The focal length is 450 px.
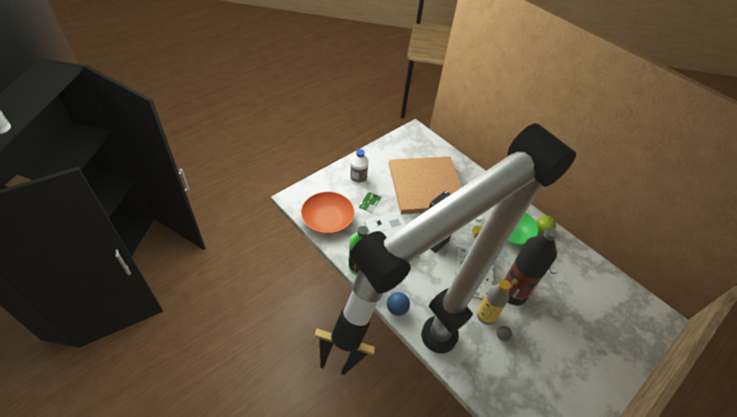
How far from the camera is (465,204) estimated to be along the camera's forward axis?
2.572 ft

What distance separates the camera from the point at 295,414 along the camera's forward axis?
1774mm

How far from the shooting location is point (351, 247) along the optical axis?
130.7 centimetres

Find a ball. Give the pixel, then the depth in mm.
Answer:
(398,303), 1273 mm

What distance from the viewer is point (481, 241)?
3.121ft

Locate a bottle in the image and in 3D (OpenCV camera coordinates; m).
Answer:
(494, 302), at (0.340, 0.255, 1.229)

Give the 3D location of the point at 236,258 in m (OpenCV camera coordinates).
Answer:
(-0.642, 0.244, 2.212)

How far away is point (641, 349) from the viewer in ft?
4.282

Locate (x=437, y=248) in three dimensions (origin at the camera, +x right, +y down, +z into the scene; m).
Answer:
(0.220, 0.126, 1.448)

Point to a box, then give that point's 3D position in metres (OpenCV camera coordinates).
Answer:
(421, 182), at (0.193, -0.096, 1.636)

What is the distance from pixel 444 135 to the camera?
6.587ft

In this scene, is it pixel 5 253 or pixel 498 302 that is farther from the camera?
pixel 5 253

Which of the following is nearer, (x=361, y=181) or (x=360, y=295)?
(x=360, y=295)

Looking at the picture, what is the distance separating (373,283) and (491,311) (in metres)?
0.596

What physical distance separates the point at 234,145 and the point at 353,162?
4.547ft

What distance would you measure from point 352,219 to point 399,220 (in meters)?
0.159

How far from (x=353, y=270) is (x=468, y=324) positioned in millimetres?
374

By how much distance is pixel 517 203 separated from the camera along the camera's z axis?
0.848 meters

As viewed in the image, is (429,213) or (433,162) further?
(433,162)

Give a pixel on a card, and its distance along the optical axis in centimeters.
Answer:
(369,202), 158.9 centimeters

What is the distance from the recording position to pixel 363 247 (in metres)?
0.806
